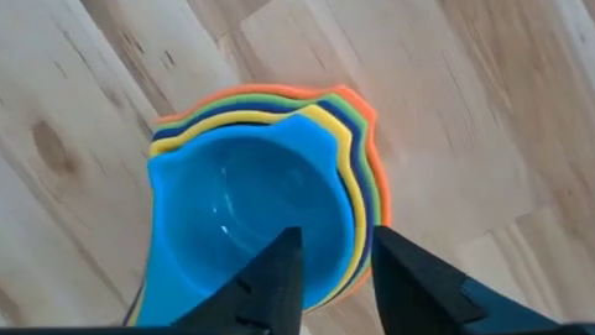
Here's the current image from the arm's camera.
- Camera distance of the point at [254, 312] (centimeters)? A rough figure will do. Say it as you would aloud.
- Six centimetres.
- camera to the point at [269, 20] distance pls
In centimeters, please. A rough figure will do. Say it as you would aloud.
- Seventeen centimetres.
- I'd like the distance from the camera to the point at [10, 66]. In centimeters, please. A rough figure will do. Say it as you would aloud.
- Twenty-one centimetres.
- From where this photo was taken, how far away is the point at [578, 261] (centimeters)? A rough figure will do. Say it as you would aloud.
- Eighteen centimetres.
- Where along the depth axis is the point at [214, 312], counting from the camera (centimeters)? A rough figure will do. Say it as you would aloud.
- Six centimetres.
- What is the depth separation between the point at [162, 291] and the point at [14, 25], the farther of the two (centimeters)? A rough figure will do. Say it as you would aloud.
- Six centimetres.
